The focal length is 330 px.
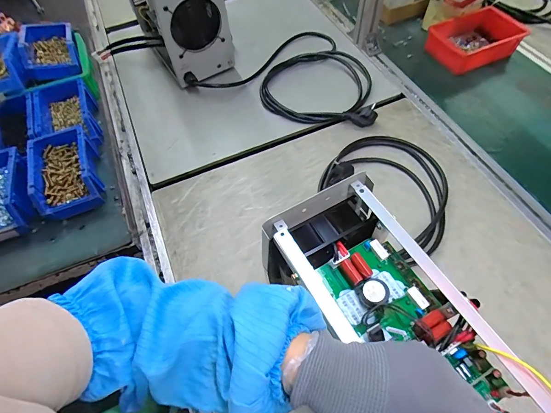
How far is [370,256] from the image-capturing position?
35.9 centimetres

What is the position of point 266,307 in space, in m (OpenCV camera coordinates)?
(-0.006, 0.069, 0.224)

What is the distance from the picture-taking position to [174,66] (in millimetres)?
778

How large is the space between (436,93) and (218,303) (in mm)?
741

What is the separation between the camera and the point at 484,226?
572mm

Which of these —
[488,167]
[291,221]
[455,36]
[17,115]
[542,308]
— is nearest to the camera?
[291,221]

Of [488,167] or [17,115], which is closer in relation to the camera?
[488,167]

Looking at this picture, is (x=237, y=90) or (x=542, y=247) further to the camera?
(x=237, y=90)

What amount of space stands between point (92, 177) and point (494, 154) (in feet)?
2.524

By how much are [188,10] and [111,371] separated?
2.199 feet

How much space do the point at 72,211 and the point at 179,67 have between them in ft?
1.318

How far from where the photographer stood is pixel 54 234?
1.929 ft

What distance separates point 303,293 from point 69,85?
0.743 metres

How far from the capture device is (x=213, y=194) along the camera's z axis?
0.643 metres

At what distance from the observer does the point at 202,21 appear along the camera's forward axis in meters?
0.714

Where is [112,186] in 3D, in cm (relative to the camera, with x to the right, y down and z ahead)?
(-31.7, -3.9, 64.2)

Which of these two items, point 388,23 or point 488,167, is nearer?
point 488,167

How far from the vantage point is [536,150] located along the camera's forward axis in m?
0.646

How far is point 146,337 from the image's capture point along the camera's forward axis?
0.781 feet

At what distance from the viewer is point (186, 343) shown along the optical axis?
0.782 feet

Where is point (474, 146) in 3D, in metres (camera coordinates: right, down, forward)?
(0.405, -0.122, 0.669)

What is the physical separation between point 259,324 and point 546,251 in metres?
0.568

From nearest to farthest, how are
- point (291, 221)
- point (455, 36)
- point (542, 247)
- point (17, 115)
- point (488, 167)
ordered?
point (291, 221) < point (542, 247) < point (488, 167) < point (17, 115) < point (455, 36)
